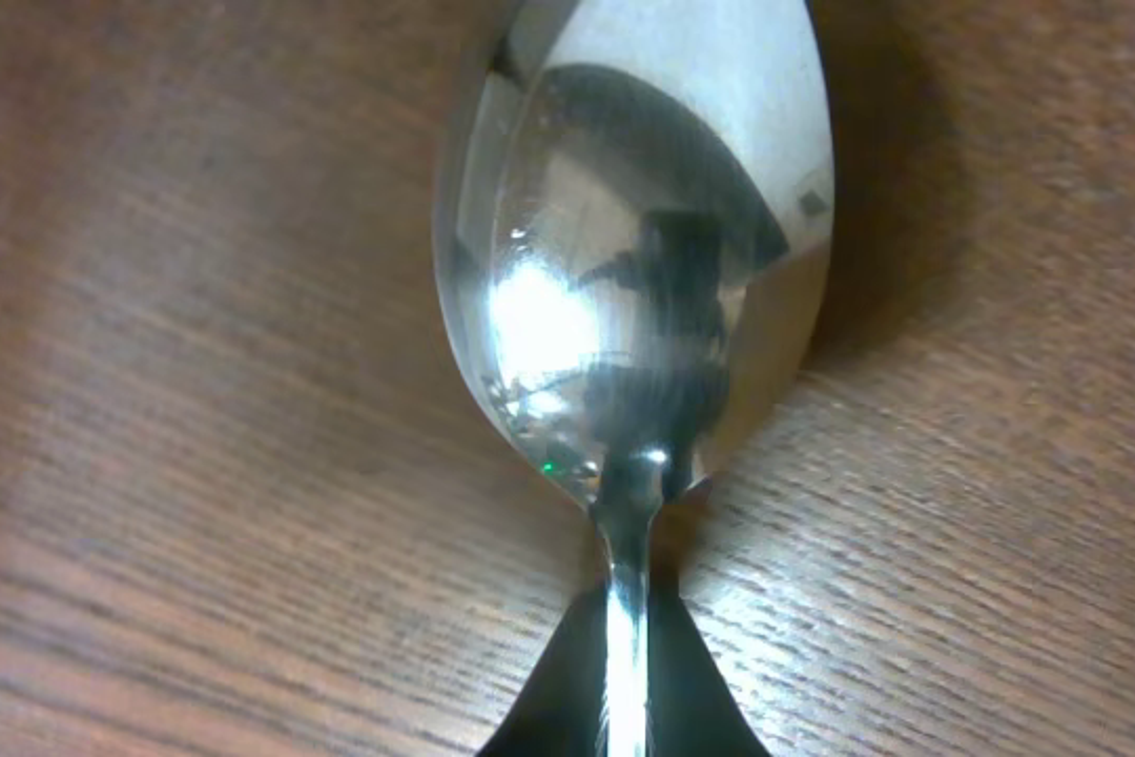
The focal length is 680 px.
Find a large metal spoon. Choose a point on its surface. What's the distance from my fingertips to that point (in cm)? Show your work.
Where the fingertips would meet: at (620, 626), depth: about 9.5 cm
Large metal spoon: at (635, 192), depth: about 6.7 cm
Forward = object depth - fingertip depth = 6.7 - 9.5 = -2.8 cm
Right of the fingertips: about 0.2 cm
Down from the fingertips: about -5.3 cm
Total distance = sqrt(forward^2 + right^2 + down^2) = sqrt((-2.8)^2 + 0.2^2 + (-5.3)^2) = 6.0 cm
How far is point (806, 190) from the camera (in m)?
0.071
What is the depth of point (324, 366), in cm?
8.7
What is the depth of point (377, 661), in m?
0.101
